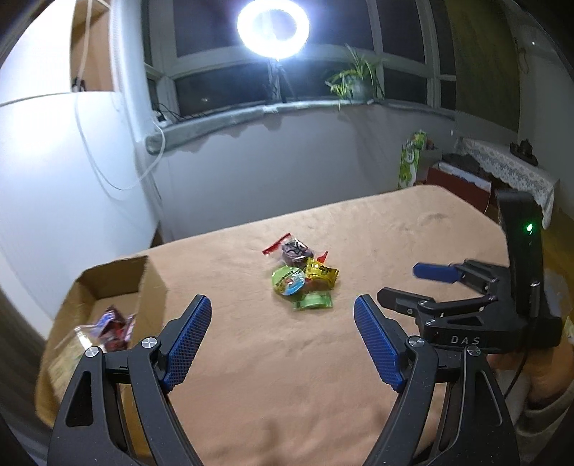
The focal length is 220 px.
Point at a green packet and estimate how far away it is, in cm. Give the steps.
Location: (314, 300)
Endpoints: (295, 301), (331, 299)
Size in the image = √((331 − 295)² + (301 − 299)²) = 36 px
Actual size ≈ 4.5 cm
Depth = focal length × actual size / size in the image = 220 × 4.5 / 36 = 27.5 cm
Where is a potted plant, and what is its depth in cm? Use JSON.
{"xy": [357, 83], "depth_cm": 67.3}
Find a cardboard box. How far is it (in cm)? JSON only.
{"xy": [132, 285], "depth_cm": 28.5}
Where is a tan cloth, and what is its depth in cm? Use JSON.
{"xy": [280, 385], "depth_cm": 18.0}
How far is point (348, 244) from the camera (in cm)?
34.5
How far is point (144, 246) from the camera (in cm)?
60.0
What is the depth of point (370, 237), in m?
0.351
